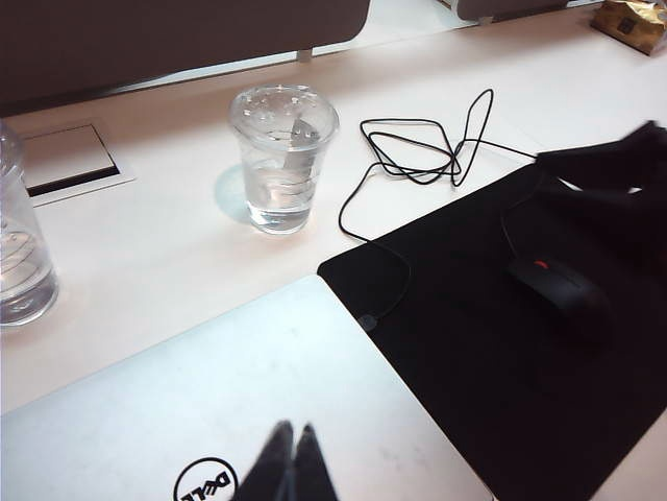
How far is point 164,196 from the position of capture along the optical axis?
502 millimetres

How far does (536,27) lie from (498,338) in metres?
0.759

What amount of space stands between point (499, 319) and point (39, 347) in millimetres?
402

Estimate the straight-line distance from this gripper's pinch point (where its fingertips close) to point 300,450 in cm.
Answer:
26.5

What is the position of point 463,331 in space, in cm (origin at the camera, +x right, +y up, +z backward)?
(11.3, -7.4, -44.3)

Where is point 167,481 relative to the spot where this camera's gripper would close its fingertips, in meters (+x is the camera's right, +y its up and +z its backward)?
(-0.106, -0.113, -0.218)

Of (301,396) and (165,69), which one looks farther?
(165,69)

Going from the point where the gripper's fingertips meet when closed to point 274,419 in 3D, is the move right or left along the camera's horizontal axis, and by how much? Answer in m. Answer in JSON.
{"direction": "left", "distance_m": 0.041}

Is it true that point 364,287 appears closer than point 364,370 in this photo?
No

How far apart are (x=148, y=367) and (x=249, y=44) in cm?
46.1

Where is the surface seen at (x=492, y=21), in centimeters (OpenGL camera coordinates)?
(29.2, 44.8, -92.6)

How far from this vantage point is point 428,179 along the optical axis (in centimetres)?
58.8

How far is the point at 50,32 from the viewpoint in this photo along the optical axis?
0.497m

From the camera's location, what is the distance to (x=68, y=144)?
20.90 inches

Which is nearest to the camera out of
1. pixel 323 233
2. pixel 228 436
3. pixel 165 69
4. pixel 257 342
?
pixel 228 436

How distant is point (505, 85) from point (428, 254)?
16.64 inches

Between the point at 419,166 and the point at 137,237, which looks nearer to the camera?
the point at 137,237

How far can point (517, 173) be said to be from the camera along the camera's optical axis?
615mm

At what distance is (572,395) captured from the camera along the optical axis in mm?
419

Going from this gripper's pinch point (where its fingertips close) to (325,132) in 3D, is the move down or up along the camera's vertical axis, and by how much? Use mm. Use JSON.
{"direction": "up", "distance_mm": 144}

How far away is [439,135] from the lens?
653mm

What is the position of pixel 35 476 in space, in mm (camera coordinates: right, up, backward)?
(-197, -144, -303)

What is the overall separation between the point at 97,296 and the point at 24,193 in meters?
0.118

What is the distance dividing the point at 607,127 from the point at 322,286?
1.858ft

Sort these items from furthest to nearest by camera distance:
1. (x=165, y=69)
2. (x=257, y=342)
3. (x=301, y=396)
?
(x=165, y=69)
(x=257, y=342)
(x=301, y=396)

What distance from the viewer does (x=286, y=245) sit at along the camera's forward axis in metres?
0.483

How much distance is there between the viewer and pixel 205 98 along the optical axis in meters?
0.626
